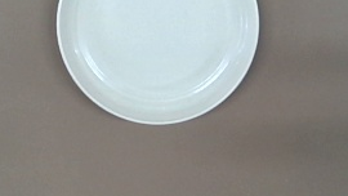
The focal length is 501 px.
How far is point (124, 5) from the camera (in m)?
0.50
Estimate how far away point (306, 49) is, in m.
0.52
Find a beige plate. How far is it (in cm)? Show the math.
Pixel: (157, 24)
Edges: (57, 24), (258, 24)
Size in pixels = 258 - 57 = 201 px
Real size: about 19.8 cm
Distance = focal length * real size / size in pixels = 501 * 19.8 / 201 = 49.4 cm
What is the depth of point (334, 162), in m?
0.55
